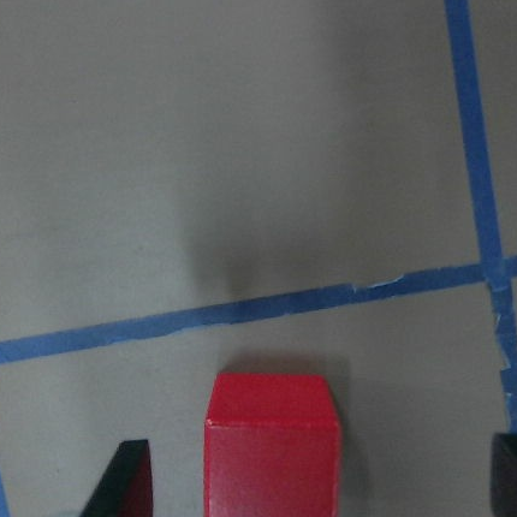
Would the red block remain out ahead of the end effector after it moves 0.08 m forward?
no
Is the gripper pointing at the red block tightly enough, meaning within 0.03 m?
yes
